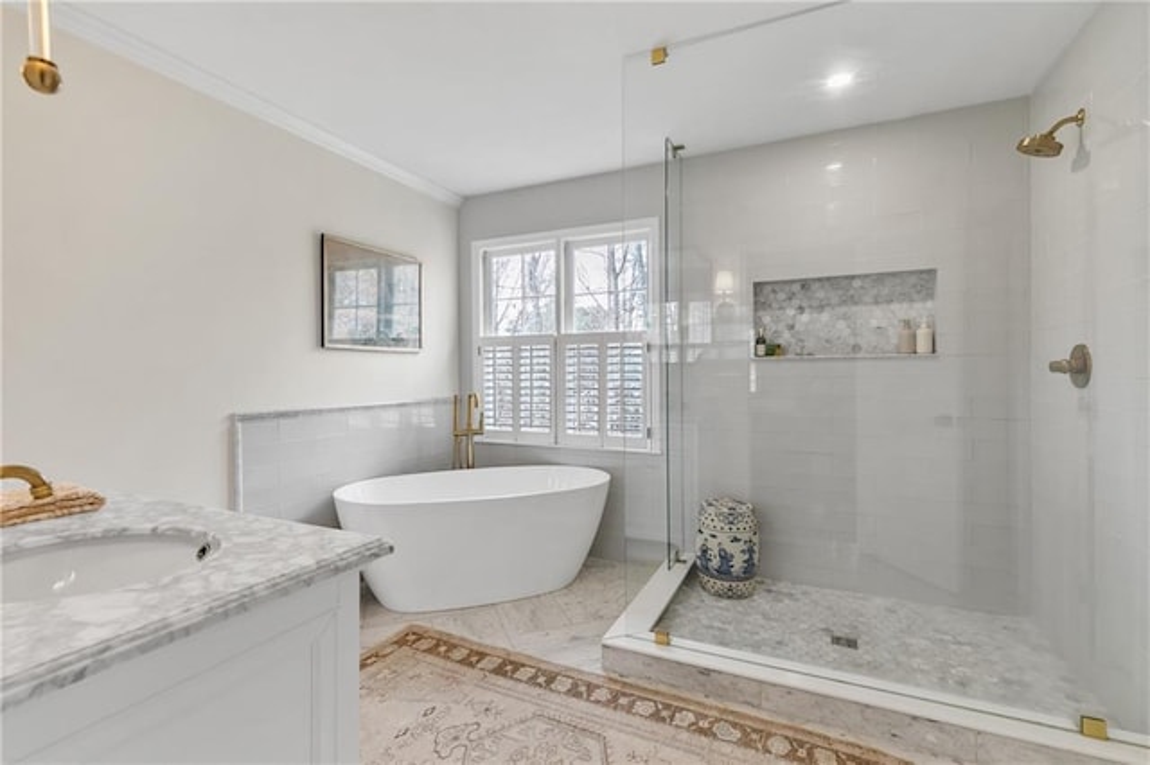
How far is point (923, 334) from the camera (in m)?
2.459
